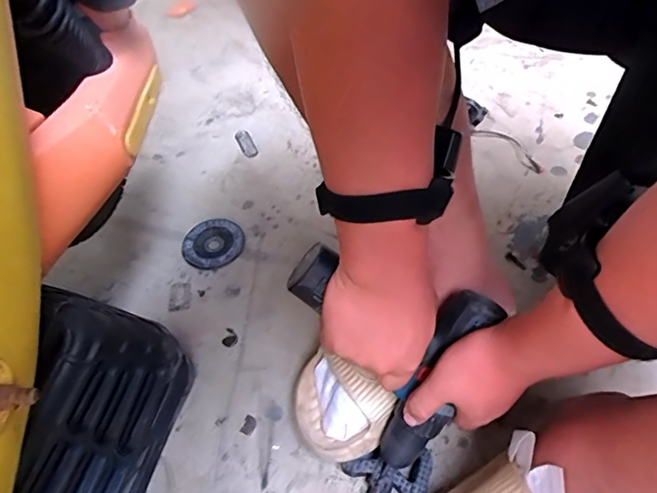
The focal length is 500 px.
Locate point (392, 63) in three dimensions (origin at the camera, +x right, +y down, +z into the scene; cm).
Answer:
(3.4, -9.8, 26.8)

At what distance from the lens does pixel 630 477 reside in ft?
1.08

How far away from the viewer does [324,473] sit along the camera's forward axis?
0.53 meters

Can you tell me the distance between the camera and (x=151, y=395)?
485 millimetres

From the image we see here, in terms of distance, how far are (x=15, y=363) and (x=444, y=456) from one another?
41.3cm

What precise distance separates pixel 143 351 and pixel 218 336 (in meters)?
0.17

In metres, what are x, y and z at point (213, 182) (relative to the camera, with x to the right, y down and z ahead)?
(-0.190, -0.105, 0.825)

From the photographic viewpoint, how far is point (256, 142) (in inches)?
34.91

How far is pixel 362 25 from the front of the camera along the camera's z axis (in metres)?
0.26

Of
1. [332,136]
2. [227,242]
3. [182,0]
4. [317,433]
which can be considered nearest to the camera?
[332,136]

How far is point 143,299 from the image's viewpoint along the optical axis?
679mm

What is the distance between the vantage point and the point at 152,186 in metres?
0.83

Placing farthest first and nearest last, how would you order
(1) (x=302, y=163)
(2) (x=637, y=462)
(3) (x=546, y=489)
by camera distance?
(1) (x=302, y=163)
(3) (x=546, y=489)
(2) (x=637, y=462)

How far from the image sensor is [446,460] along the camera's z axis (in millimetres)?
527

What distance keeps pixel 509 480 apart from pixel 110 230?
63.7 cm

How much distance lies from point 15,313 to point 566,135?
81.2cm

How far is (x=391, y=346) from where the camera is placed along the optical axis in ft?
1.27

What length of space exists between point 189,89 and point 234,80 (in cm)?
9.5

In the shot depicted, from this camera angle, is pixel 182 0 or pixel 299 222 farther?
pixel 182 0

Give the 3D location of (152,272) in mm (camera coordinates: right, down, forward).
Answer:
(-251, 38, 709)

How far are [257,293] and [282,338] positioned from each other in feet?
0.26

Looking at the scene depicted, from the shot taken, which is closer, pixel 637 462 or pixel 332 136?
pixel 332 136

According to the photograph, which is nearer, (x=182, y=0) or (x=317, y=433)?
(x=317, y=433)
